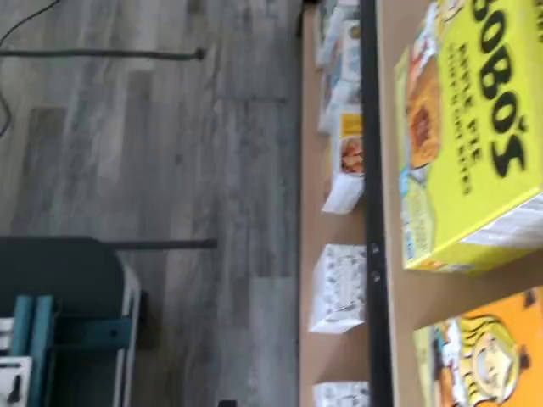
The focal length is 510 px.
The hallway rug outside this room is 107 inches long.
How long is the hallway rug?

The hallway rug is 107 inches long.

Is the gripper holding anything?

No, nothing is seen being held by the gripper.

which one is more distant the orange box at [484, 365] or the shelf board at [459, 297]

The shelf board is further away.

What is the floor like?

It is a grey floor with a wood-plank look.

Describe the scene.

The view is turned sideways and shows shelves with boxes on the right, including a bright yellow-green one and an orange one with a cartoon face. Smaller, mostly white boxes sit on the shelf beside them. To the left is a grey wood-look floor with dark rods or legs and a dark object with teal parts.

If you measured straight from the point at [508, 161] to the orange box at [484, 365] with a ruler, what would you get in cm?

My estimate is 8.7 cm.

